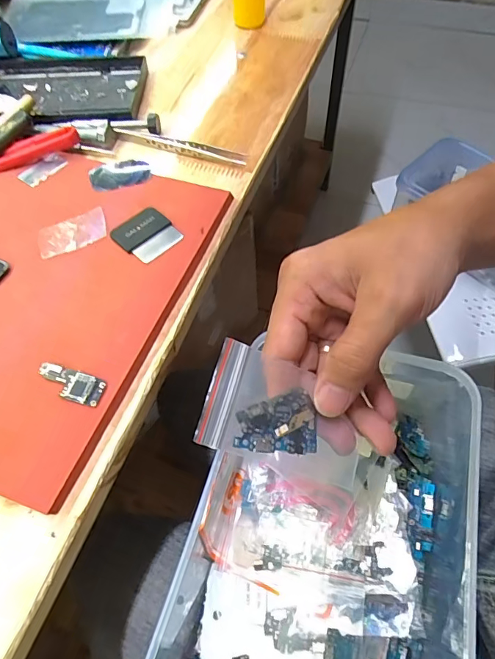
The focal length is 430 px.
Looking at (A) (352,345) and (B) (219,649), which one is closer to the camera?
(A) (352,345)

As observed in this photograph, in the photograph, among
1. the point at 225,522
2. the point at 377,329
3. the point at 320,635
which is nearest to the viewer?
the point at 377,329

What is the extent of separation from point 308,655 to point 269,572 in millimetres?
50

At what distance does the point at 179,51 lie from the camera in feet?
1.480

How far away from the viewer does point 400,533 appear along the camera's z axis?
0.287m

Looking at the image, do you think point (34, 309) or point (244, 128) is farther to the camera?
point (244, 128)

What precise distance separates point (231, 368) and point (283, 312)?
37 mm

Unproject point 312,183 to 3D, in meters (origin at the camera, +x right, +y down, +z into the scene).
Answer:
(0.175, -0.394, 1.155)

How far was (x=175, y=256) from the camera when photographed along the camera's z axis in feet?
0.981

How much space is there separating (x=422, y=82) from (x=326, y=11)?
52.60 inches

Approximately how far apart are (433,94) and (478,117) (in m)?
0.225

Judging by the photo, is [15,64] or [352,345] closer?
[352,345]

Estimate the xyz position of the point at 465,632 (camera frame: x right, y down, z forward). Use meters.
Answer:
(0.133, 0.184, 0.261)

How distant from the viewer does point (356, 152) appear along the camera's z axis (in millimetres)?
1474

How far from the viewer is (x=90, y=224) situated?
1.028ft

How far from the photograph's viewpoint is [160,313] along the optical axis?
0.915ft

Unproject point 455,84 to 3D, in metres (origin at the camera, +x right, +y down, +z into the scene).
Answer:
(0.750, -0.882, 1.548)

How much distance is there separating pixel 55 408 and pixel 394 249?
19.8 cm

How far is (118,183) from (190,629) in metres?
0.325

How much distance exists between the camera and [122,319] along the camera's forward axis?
273mm

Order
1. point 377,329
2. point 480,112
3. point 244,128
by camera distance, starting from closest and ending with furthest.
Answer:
point 377,329, point 244,128, point 480,112

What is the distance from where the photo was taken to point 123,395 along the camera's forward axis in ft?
0.820

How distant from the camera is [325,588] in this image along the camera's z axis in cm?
26.9
